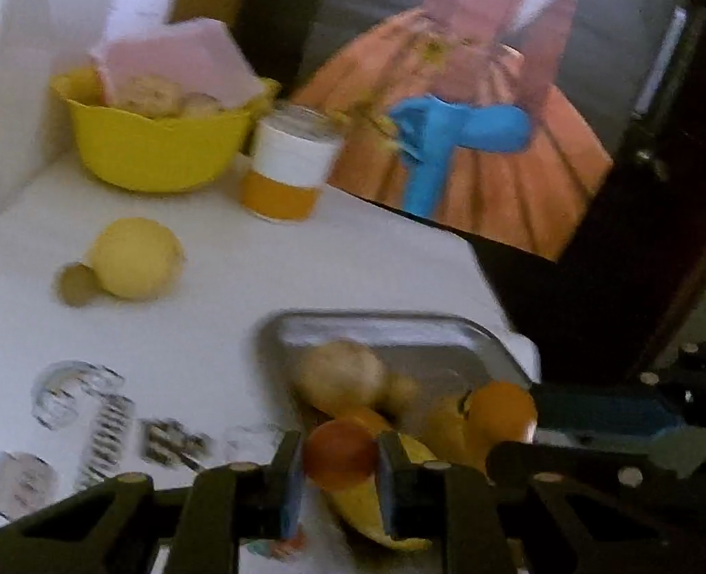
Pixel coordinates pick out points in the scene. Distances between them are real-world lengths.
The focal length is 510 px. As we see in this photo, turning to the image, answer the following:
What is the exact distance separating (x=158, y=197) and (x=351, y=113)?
1.386 feet

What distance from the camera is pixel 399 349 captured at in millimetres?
372

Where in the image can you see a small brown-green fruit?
(78,285)

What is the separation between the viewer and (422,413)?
0.32m

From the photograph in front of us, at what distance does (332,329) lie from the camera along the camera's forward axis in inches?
14.05

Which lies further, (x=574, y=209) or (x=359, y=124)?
(x=574, y=209)

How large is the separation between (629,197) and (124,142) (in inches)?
35.01

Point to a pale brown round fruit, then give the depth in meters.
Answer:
[340, 374], 0.283 meters

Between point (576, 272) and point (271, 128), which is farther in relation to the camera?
point (576, 272)

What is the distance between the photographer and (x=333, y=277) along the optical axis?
43.8cm

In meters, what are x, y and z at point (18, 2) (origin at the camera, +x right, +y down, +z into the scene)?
(-0.238, -0.212, 0.268)

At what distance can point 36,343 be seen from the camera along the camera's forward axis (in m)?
0.26

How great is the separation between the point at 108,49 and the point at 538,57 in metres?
0.66

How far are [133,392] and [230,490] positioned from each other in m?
0.20

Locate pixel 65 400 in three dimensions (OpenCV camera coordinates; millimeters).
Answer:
(-152, 58, 234)

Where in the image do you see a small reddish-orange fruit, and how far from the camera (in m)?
[339,458], 0.143 m

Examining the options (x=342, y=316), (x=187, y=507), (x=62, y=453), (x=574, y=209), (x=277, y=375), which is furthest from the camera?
(x=574, y=209)

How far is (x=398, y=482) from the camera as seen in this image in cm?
10.5

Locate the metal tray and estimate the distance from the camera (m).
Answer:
(408, 326), 0.385 m

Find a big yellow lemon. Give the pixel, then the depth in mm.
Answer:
(136,257), 301 mm

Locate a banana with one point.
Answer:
[369, 498]

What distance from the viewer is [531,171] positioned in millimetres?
859

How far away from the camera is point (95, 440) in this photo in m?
0.22
